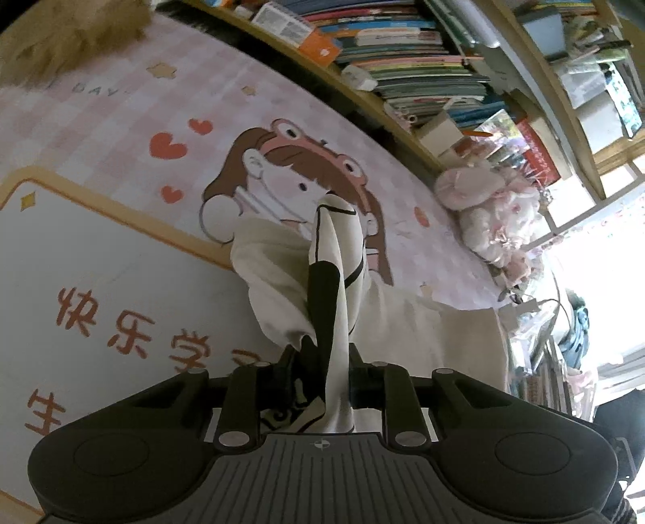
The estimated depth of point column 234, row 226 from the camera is 0.222 m.
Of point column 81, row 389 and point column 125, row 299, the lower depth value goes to point column 81, row 389.
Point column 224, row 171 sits 0.238 m from the camera.
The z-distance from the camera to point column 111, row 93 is 0.186 m.
